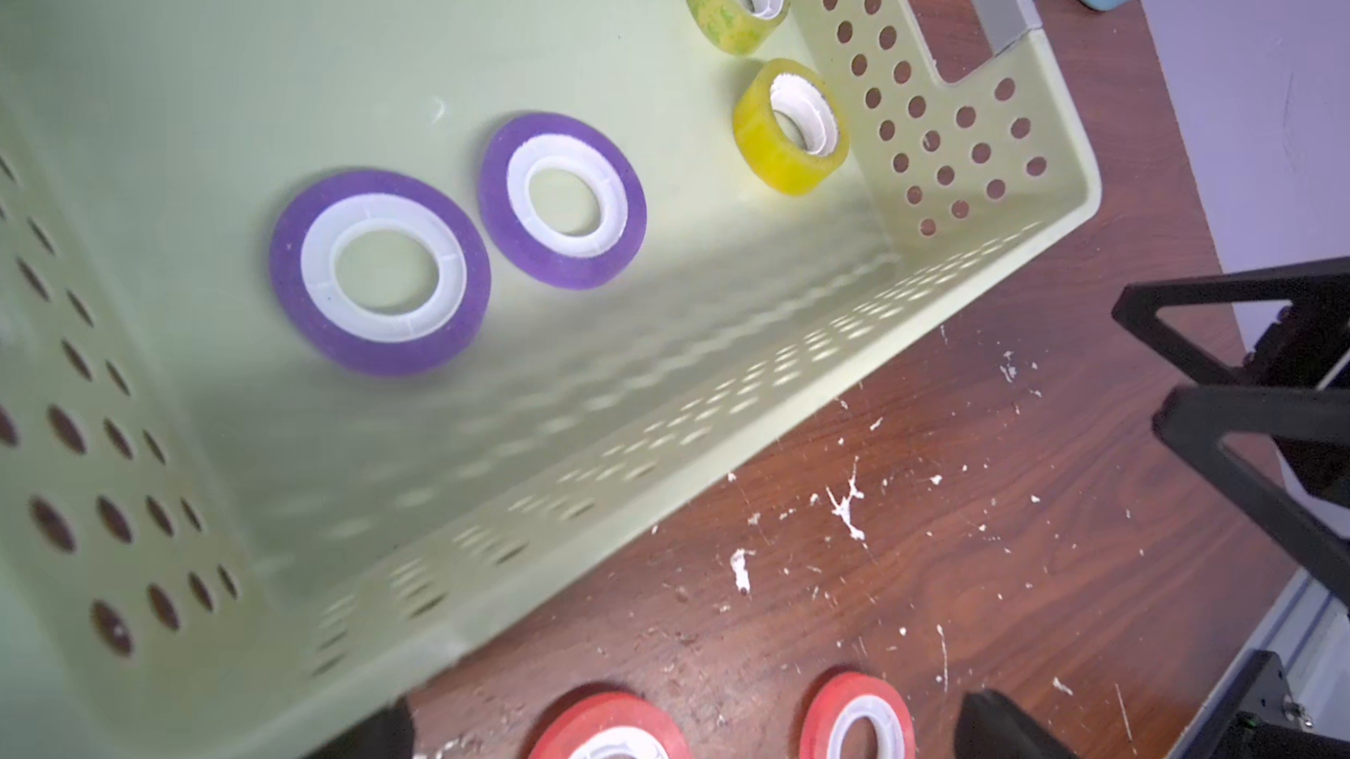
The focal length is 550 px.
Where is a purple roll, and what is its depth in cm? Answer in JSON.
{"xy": [357, 203], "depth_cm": 15.1}
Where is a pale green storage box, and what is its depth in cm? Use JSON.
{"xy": [185, 37], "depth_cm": 13.9}
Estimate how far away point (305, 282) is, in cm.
13.9
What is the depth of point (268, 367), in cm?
13.8
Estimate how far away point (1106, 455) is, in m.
0.348
